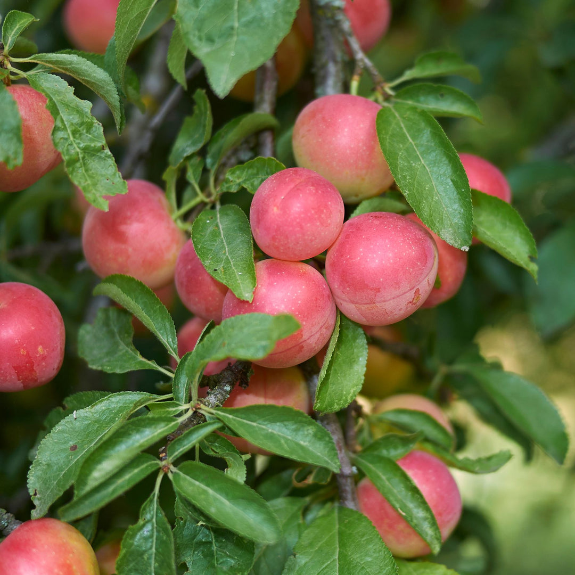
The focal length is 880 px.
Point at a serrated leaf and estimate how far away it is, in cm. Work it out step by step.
Pixel: (427, 171)
Edge pixels: (392, 106), (467, 246)
Size in pixels = sqrt((467 - 392)**2 + (246 - 106)**2) = 159 px
Real size ~ 4.4 cm
Distance from the camera = focal length * real size / size in pixels = 880 * 4.4 / 159 = 24.4 cm
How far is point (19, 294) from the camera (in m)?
0.250
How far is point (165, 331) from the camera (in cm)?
24.8
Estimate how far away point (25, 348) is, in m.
0.244
